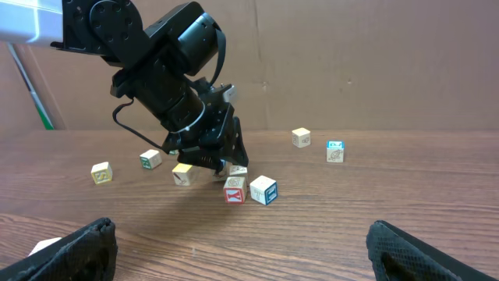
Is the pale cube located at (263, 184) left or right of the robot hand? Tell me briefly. Hmm, right.
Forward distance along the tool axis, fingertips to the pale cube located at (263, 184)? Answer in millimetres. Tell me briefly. 255 mm.
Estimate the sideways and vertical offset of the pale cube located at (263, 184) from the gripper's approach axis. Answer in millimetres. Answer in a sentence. Go 24 mm to the right and 154 mm down.
